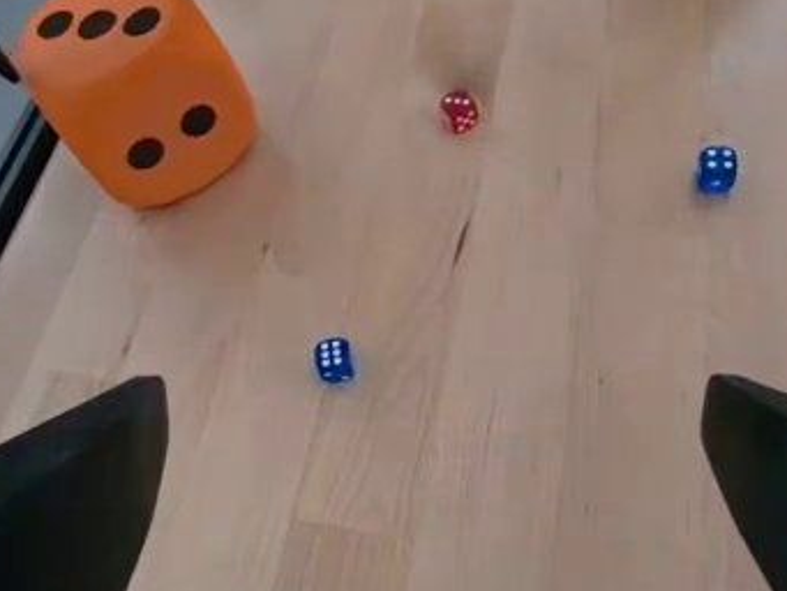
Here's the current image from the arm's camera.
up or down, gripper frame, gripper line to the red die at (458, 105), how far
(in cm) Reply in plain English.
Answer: Moving 1.0 centimetres up aligns it.
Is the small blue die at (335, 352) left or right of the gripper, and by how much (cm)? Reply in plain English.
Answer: Around 2.6 centimetres to the left.
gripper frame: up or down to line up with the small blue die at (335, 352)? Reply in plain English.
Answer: Go down.
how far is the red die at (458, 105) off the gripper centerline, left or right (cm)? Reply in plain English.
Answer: Should be 2.8 centimetres to the right.
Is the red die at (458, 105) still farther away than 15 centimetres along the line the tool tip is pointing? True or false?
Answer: True
